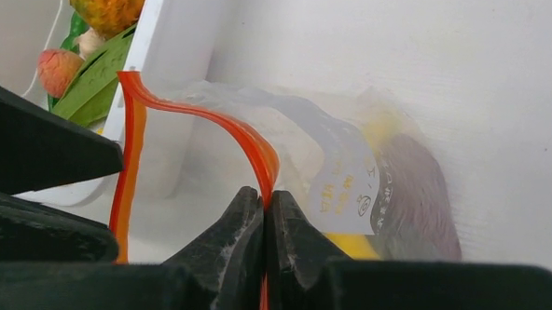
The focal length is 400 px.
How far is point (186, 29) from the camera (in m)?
0.41
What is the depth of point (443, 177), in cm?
36.3
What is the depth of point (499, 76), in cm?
37.0
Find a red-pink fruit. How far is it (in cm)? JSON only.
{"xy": [59, 61], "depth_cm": 52.0}
